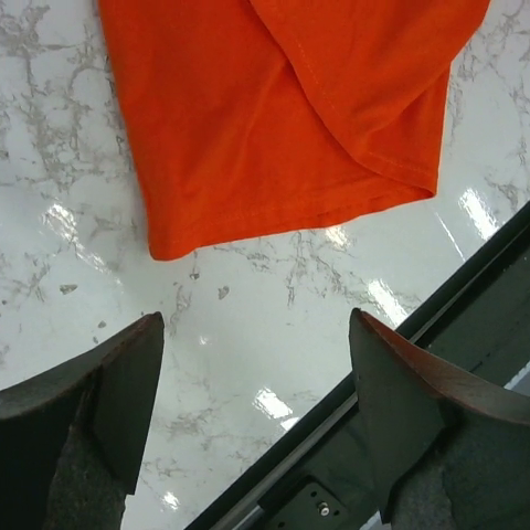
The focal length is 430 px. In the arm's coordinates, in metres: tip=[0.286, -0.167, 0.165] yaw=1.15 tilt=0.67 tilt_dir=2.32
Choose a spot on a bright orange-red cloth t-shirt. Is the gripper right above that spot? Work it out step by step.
Bright orange-red cloth t-shirt: at (278, 115)
Where the gripper would land: (192, 240)
Gap right in the image ≈ 0.062 m
Gap up in the image ≈ 0.078 m
Image right, in the arm's axes = (cos(yaw), sin(yaw)) = (cos(1.15), sin(1.15)) = (0.408, 0.913)
Image up, in the arm's axes = (-sin(yaw), cos(yaw)) = (-0.913, 0.408)
Move = gap right × image right + gap up × image up = 0.062 × (0.408, 0.913) + 0.078 × (-0.913, 0.408) = (-0.046, 0.088) m
Goal = tip + move = (0.286, -0.167) + (-0.046, 0.088) = (0.240, -0.079) m
Distance to move = √((-0.046)² + 0.088²) = 0.099 m
Lined up (within 0.02 m)? 0.099 ≥ 0.02, so no
